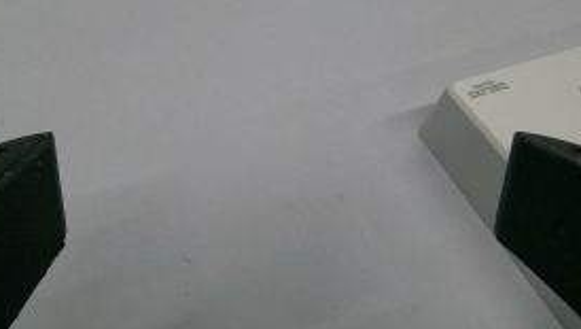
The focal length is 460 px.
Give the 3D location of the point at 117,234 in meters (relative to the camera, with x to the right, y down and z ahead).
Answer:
(-0.049, 0.020, 0.127)

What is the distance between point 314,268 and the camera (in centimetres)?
13.1

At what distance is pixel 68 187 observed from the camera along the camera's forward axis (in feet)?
0.433

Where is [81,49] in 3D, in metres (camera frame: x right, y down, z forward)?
(-0.078, -0.043, 0.164)

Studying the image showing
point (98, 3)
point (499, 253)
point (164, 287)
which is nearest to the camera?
point (164, 287)

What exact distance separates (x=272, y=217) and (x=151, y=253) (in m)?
0.036

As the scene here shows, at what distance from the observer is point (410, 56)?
18.8cm

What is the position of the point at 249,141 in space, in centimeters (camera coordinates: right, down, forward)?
(-1.4, -0.8, 15.2)

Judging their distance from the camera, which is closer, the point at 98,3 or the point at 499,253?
the point at 499,253

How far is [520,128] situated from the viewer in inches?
5.50

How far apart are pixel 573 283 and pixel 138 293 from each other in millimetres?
96

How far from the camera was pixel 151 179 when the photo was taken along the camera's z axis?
0.454 ft

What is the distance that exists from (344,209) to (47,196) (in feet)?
0.288

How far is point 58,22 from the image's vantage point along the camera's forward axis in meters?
0.170

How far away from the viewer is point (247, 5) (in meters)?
0.192

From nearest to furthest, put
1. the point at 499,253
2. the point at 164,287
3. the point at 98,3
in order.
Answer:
the point at 164,287
the point at 499,253
the point at 98,3

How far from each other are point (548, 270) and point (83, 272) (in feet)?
0.351

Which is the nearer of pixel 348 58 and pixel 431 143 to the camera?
pixel 431 143

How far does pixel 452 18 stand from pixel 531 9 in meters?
0.042

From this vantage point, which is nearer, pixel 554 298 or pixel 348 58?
pixel 554 298

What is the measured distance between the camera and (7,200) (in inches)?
2.65

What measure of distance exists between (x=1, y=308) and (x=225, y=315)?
0.202 feet

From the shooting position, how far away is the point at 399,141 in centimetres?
16.2
